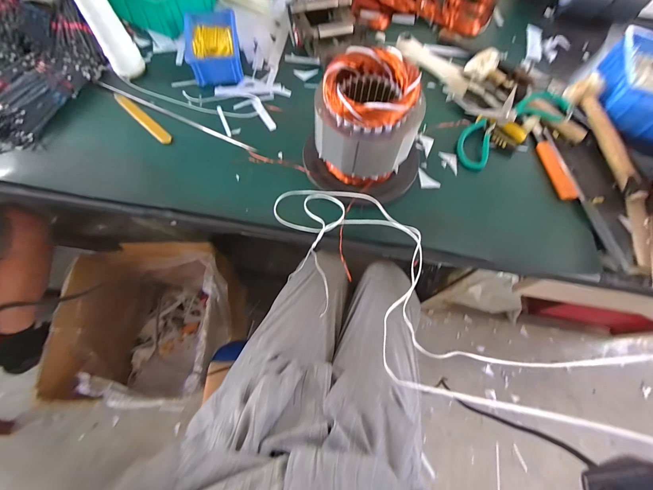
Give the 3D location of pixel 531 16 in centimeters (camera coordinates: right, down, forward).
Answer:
(54.2, -60.3, 76.6)

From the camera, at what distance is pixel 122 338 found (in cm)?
93.8

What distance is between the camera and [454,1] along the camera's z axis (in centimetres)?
69.9

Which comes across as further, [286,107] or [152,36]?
[152,36]

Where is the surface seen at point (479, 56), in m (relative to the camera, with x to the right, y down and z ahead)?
(0.314, -0.387, 0.596)

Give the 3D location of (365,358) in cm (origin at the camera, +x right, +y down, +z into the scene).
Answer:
(7.0, 20.7, 52.7)

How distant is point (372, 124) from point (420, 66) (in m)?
0.357

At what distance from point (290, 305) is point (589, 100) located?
724 mm

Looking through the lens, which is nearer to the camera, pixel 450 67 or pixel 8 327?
pixel 450 67

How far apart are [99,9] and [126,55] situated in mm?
76

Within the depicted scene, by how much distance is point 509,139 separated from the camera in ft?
1.748

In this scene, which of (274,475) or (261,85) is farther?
(261,85)

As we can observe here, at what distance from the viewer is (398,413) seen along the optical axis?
449 millimetres

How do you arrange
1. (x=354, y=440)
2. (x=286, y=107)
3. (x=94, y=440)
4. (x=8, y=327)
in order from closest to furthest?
(x=354, y=440), (x=286, y=107), (x=8, y=327), (x=94, y=440)

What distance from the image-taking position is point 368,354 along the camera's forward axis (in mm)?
533

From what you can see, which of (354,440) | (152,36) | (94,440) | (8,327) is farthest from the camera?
(94,440)

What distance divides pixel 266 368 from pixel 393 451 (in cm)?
22.8

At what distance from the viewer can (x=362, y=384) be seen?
485 mm

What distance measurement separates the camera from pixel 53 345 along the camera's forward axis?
2.202 ft

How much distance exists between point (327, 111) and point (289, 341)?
1.301 ft

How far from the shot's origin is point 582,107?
582 millimetres

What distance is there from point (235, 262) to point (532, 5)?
1225mm

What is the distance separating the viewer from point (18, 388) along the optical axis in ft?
3.489
